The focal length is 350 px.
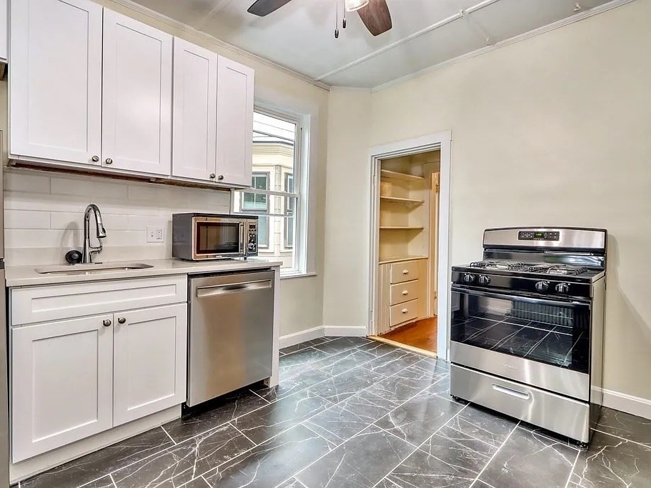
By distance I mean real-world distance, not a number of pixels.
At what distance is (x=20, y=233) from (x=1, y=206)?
0.71 metres

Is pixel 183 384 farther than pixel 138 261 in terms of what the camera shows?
No

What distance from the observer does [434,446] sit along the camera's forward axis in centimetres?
189

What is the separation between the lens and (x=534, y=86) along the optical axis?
104 inches

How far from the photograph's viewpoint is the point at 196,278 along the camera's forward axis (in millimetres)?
2113

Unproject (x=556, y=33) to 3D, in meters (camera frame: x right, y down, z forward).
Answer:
(1.68, -1.53, 2.53)

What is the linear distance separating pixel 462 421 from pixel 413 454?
509 mm

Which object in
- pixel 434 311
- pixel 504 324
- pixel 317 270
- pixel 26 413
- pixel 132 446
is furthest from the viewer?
pixel 434 311

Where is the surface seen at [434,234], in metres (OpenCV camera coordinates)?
(1.48, -0.13, 4.72)

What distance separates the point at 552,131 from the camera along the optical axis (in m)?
2.56

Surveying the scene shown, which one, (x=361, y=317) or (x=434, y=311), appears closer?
(x=361, y=317)

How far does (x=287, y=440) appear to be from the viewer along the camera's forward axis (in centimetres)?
192

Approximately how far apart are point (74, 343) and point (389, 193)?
338 centimetres

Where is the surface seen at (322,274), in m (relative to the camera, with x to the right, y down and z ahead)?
(-0.03, 0.32, 3.76)

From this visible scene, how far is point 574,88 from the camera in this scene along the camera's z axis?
8.06 ft

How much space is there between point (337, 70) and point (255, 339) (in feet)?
8.43

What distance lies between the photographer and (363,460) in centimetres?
176

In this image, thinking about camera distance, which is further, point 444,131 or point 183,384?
point 444,131

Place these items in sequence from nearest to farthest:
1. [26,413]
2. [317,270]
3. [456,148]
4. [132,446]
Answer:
[26,413], [132,446], [456,148], [317,270]

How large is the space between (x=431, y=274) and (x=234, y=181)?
298 cm

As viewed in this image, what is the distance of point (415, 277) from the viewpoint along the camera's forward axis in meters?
4.35

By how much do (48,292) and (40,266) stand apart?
22.8 inches

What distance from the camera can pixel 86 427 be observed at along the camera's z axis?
1.73m
